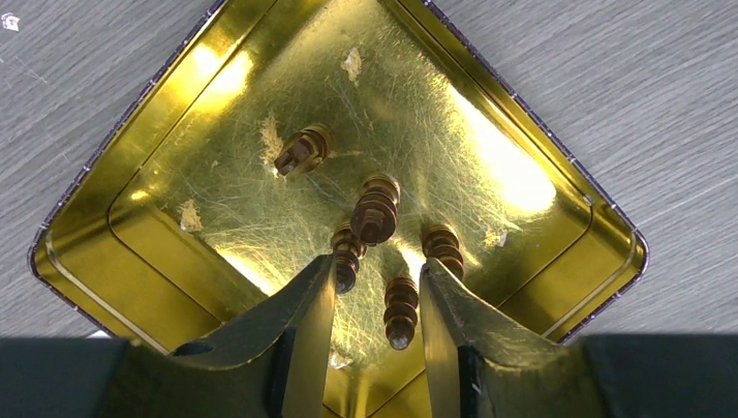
Operator: ok so pixel x=530, y=213 and pixel x=6, y=281, which one is further away from the camera in this shot
Robot: Pixel x=6, y=281.
Operator: Check whether the distance from the camera to pixel x=573, y=200 is below 49 cm. (yes/no)
Robot: Yes.
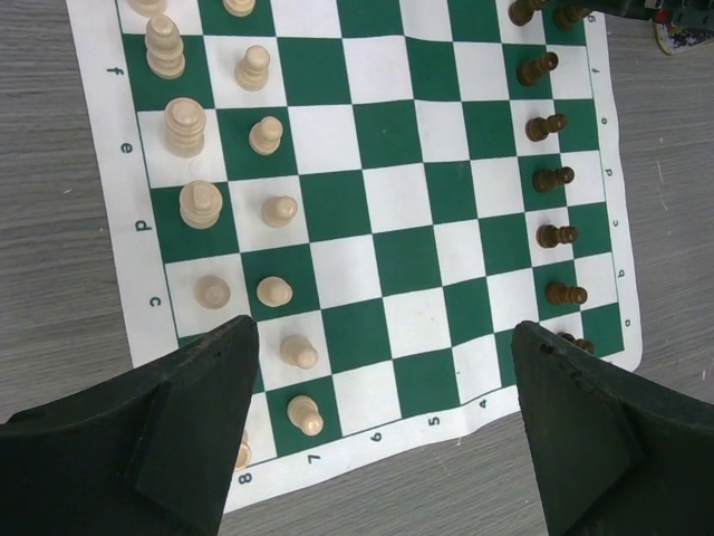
Operator: ok so pixel x=26, y=222 and pixel x=556, y=431, which one is further away from the camera in this shot
Robot: Pixel x=26, y=222.
Operator: Check whether the distance from the camera to pixel x=621, y=498 is below 3.7 cm. (yes/no)
Robot: No.
